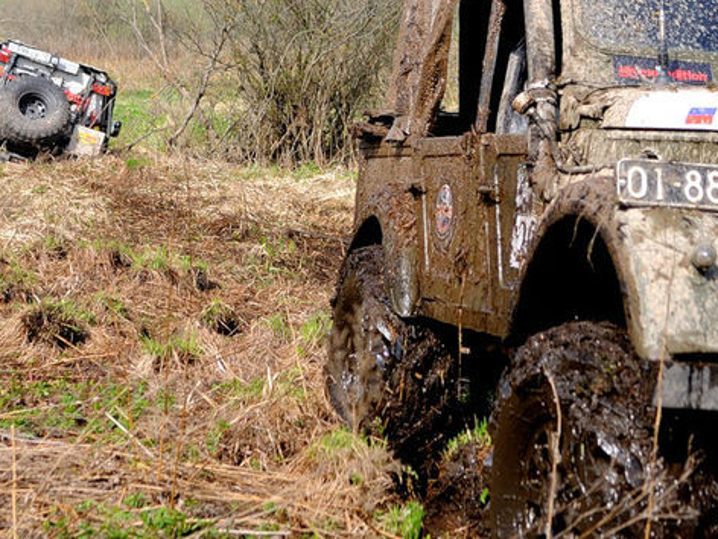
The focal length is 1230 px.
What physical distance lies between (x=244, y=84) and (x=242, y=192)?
5.19 meters

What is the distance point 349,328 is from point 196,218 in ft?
19.3

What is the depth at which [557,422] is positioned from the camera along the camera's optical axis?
12.1 feet

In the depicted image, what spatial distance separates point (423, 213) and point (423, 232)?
86 millimetres

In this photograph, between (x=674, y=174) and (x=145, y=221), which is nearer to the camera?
(x=674, y=174)

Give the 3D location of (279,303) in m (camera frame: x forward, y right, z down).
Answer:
(8.78, -0.56, 0.24)

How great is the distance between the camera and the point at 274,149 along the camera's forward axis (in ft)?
58.1

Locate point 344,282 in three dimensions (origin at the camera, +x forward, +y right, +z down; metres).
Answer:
(6.24, -0.07, 0.06)

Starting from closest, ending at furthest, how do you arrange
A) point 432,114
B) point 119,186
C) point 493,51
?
point 493,51 < point 432,114 < point 119,186

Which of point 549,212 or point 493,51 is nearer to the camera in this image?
point 549,212

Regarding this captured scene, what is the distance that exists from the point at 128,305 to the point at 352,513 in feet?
13.0

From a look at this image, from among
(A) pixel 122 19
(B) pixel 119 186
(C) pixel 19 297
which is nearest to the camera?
(C) pixel 19 297

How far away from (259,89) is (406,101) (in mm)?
11665

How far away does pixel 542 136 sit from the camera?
4384mm

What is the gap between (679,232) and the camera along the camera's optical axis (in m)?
3.50

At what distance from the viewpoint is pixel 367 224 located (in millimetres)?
6170

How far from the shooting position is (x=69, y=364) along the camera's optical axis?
7.34 meters

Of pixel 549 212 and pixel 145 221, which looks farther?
pixel 145 221

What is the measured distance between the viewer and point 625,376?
3.59 meters

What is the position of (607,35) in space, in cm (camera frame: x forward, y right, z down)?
(462, 95, -89)

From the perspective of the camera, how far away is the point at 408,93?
6.15 meters

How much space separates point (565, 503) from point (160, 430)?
2313 mm

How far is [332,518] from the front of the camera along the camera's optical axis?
4.78 meters
